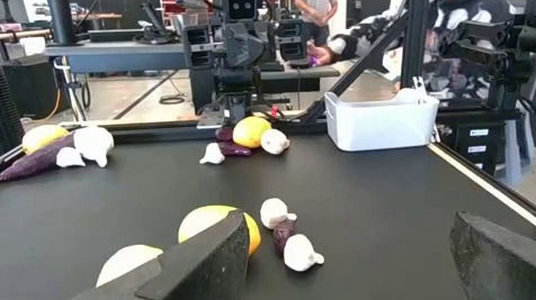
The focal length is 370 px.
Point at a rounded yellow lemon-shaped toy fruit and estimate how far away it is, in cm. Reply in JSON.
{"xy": [249, 130], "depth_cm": 65.2}
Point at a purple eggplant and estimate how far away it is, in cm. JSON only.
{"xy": [36, 163], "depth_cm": 56.4}
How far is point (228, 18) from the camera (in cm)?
57.0
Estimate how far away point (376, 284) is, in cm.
34.0
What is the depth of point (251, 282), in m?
0.34
